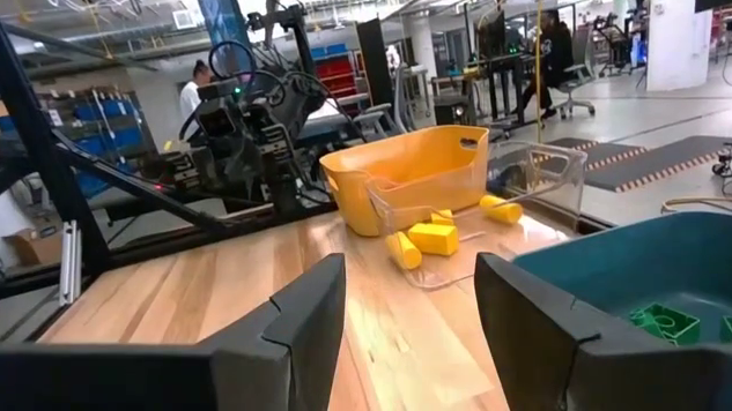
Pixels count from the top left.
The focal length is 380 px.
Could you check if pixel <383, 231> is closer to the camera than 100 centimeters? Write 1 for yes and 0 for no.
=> 1
